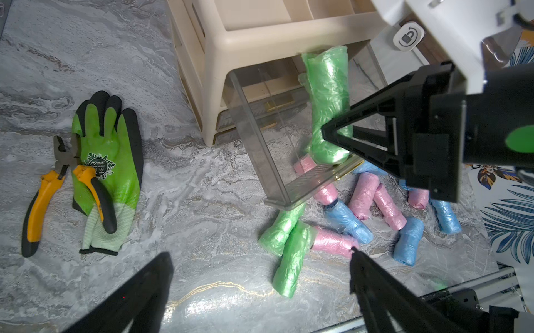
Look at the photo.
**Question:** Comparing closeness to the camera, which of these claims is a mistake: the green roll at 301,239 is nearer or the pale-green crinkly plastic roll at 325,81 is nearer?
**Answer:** The green roll is nearer

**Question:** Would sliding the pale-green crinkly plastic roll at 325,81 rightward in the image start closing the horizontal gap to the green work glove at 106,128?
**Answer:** No

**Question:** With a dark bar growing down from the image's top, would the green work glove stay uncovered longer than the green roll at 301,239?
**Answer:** No

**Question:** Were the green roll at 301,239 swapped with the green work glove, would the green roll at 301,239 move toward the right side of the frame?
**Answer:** No

